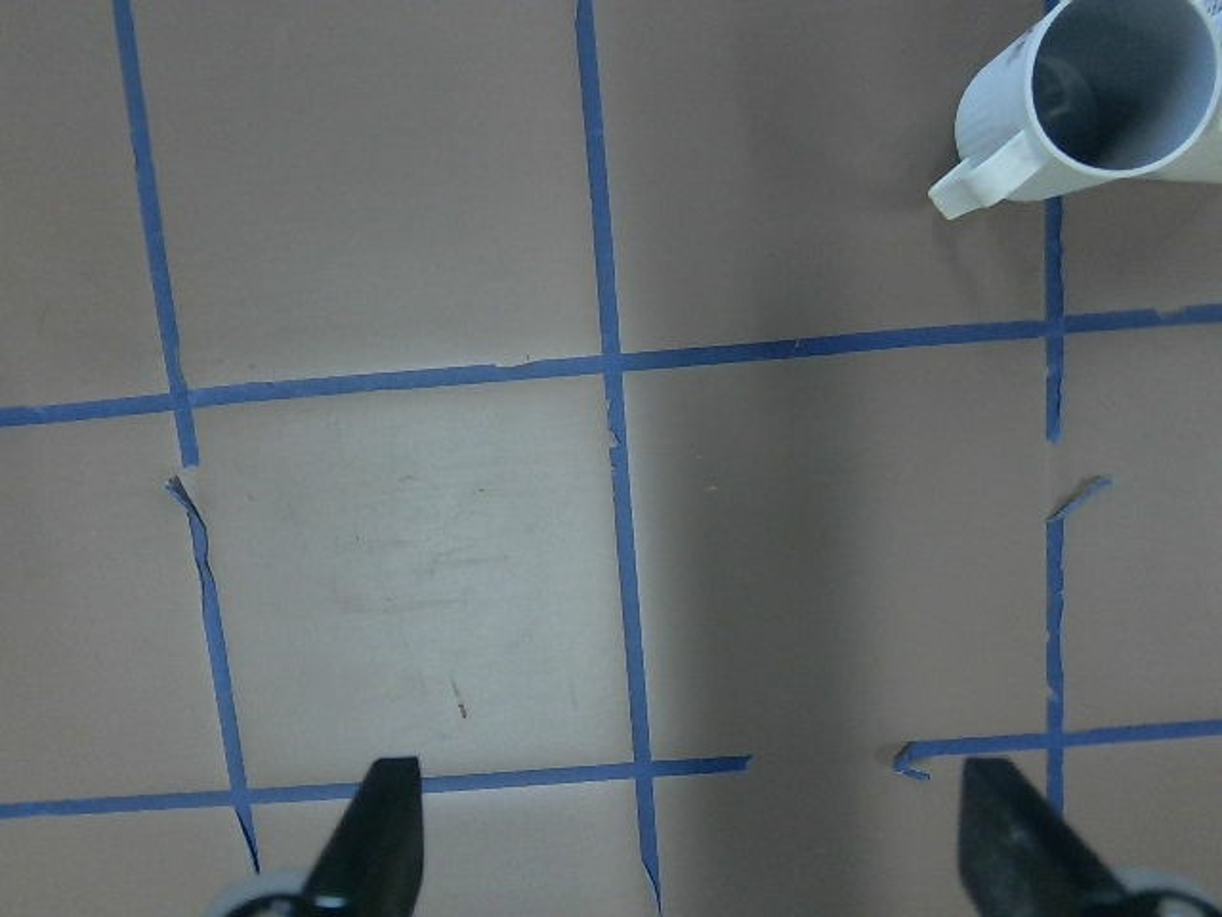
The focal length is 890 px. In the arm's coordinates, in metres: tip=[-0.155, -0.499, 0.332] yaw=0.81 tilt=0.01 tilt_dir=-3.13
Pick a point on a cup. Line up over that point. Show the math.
Cup: pixel (1108, 86)
Where the gripper would land: (647, 501)
Error right in the picture ≈ 0.234 m
Error up in the picture ≈ 0.211 m
Picture right, in the arm's axes = (cos(yaw), sin(yaw)) = (cos(0.81), sin(0.81)) = (0.689, 0.724)
Picture up, in the arm's axes = (-sin(yaw), cos(yaw)) = (-0.724, 0.689)
Move = error right * picture right + error up * picture up = 0.234 * (0.689, 0.724) + 0.211 * (-0.724, 0.689) = (0.008, 0.315) m
Target = tip + move = (-0.155, -0.499) + (0.008, 0.315) = (-0.147, -0.184) m
Distance to move = sqrt(0.008^2 + 0.315^2) = 0.315 m
Lined up before the move (within 0.02 m)? 0.315 >= 0.02, so no
